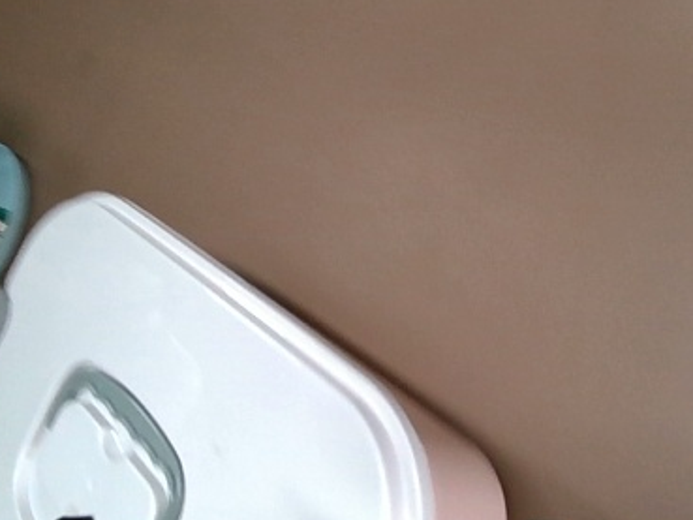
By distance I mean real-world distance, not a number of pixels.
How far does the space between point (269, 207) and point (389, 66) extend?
13.9 cm

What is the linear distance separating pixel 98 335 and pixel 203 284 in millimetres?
78

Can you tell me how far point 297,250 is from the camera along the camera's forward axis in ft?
1.753

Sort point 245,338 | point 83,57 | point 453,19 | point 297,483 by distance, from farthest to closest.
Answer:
point 83,57 → point 453,19 → point 245,338 → point 297,483

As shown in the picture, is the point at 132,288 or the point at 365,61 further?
the point at 365,61

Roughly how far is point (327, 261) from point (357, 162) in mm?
75

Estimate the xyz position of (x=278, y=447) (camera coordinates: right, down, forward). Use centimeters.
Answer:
(-2.7, 7.7, 29.6)

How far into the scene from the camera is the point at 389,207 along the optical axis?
495 millimetres

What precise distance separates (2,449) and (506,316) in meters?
0.297

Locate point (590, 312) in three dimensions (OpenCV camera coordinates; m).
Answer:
(0.133, 0.029, 0.392)

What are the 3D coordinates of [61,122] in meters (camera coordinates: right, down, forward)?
(-0.308, -0.148, 0.795)

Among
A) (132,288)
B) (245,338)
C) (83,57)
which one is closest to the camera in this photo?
(245,338)

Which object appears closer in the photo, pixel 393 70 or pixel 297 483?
pixel 297 483

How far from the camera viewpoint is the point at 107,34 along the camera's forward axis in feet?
2.596

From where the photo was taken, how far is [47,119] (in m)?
0.815

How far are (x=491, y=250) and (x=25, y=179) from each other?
1.878ft

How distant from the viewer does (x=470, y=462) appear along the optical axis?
0.360 metres

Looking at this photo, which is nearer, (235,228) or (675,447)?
(675,447)

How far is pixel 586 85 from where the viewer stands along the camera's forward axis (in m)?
0.432

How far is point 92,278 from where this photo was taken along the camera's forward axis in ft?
1.331

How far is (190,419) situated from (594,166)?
0.860ft

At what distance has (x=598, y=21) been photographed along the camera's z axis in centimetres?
44.0

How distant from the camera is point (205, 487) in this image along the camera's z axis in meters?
0.314
